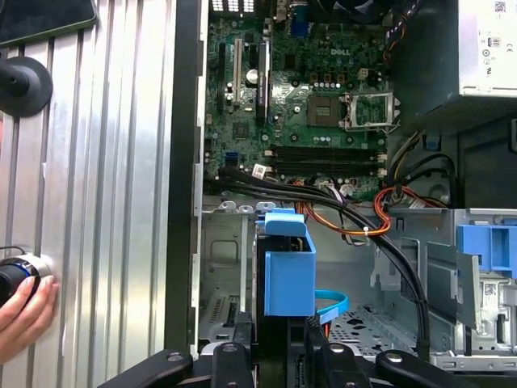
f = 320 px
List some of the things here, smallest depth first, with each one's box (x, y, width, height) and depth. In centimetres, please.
blue plastic bracket: [264, 209, 52, 108], 12.6 cm
blue cable: [316, 290, 33, 34], 27.2 cm
blue plastic bracket: [457, 225, 60, 54], 27.6 cm
black cable bundle: [208, 167, 222, 194], 36.7 cm
black round stand: [0, 57, 53, 60], 42.2 cm
green motherboard: [204, 18, 185, 181], 42.9 cm
black cable bundle: [395, 154, 63, 55], 42.9 cm

